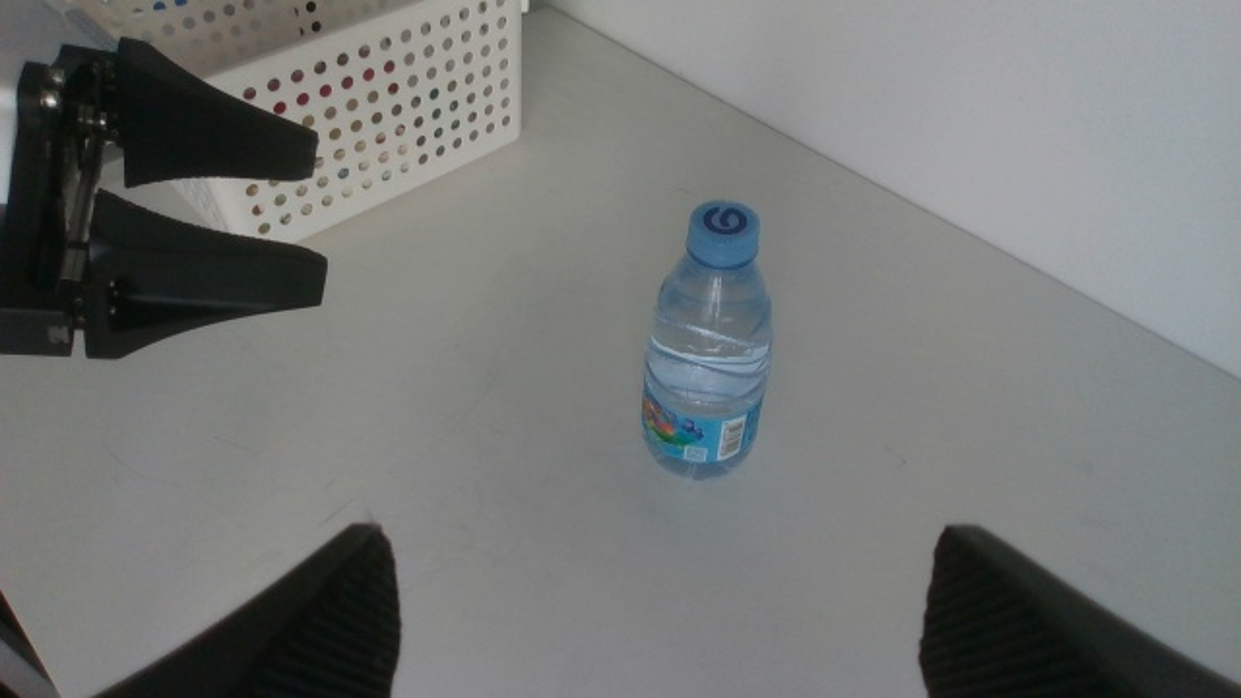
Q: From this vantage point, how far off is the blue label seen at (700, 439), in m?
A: About 0.449 m
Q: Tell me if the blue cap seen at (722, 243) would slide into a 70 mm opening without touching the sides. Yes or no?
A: Yes
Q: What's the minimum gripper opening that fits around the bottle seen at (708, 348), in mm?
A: About 59 mm
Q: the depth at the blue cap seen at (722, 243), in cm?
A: About 37.4 cm
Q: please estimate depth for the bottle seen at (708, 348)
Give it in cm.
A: About 40.8 cm
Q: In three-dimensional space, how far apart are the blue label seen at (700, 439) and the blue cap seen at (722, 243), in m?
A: About 0.118 m
